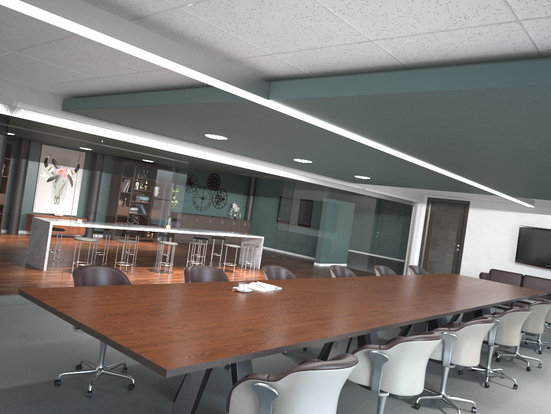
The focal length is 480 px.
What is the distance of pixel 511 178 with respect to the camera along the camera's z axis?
16.9 feet

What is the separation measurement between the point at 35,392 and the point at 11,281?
7.36 ft

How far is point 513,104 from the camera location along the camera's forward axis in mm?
2369

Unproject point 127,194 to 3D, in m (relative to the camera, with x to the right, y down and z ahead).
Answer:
(-1.78, -0.15, 5.75)

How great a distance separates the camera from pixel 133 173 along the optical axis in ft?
18.9

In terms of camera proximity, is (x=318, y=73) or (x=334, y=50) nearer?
(x=334, y=50)

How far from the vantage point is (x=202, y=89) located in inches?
137

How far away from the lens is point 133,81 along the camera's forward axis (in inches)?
150

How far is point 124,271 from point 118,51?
3429 millimetres

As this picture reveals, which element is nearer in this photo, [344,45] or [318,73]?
[344,45]

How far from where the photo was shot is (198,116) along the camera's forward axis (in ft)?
13.3

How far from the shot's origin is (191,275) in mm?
4035

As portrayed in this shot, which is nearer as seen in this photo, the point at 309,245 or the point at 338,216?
the point at 309,245

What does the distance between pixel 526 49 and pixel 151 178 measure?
4725mm

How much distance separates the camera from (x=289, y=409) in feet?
6.48

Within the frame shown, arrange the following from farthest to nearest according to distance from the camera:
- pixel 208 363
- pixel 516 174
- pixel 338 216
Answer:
pixel 338 216
pixel 516 174
pixel 208 363

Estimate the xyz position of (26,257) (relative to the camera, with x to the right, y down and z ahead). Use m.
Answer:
(-2.58, 0.53, 4.94)

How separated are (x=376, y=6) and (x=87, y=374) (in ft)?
9.93

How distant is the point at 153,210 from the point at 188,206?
7887 mm

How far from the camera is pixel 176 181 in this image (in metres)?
6.28

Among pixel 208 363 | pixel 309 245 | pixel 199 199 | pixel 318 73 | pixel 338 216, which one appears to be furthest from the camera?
pixel 199 199

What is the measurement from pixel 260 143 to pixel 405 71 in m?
2.91

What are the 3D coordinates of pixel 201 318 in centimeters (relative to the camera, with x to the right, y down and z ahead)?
(-40, 60, 259)
